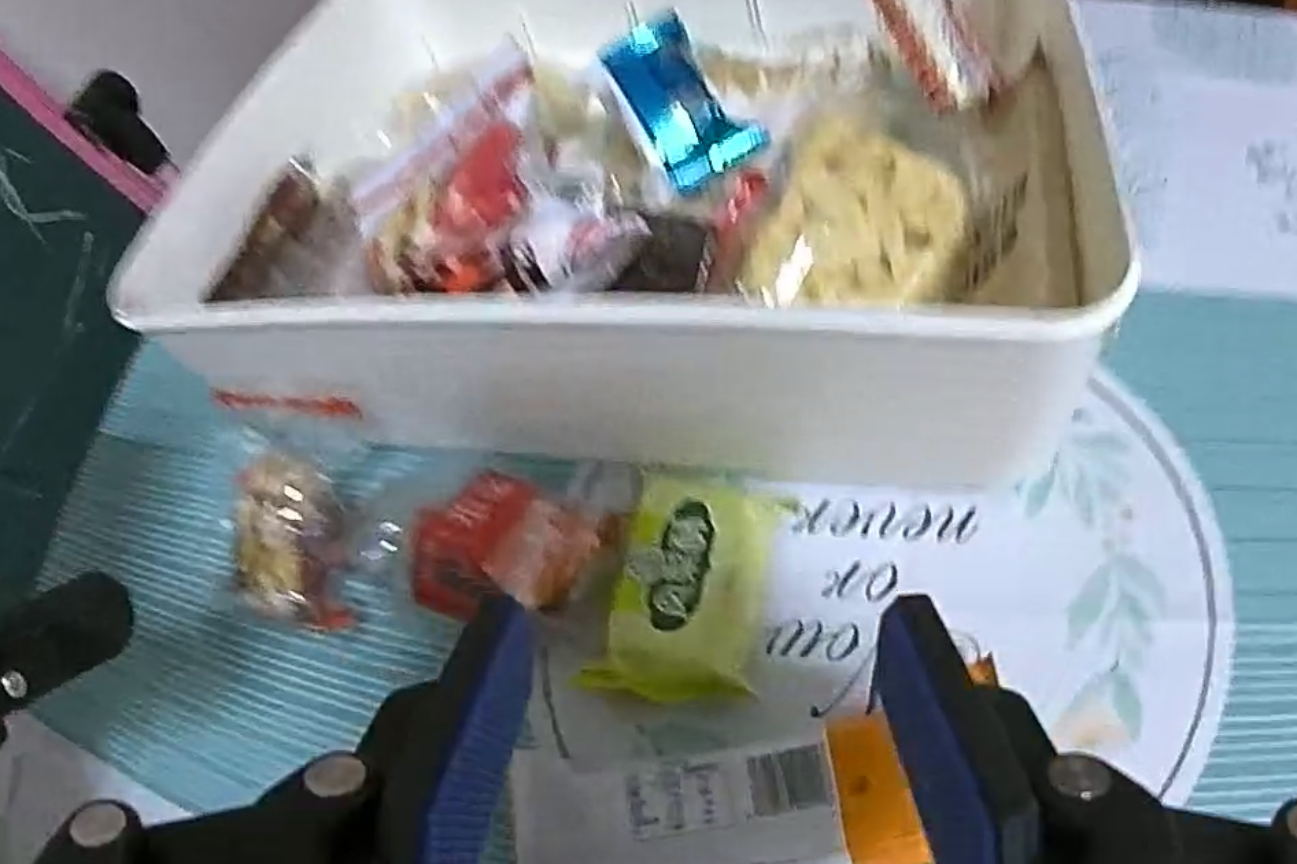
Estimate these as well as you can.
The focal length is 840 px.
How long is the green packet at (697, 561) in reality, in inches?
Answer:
close to 2.4in
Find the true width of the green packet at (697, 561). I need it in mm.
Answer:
Looks like 39mm.
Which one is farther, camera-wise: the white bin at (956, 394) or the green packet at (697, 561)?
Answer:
The green packet.
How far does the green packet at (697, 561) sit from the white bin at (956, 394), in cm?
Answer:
Just about 8.2cm.
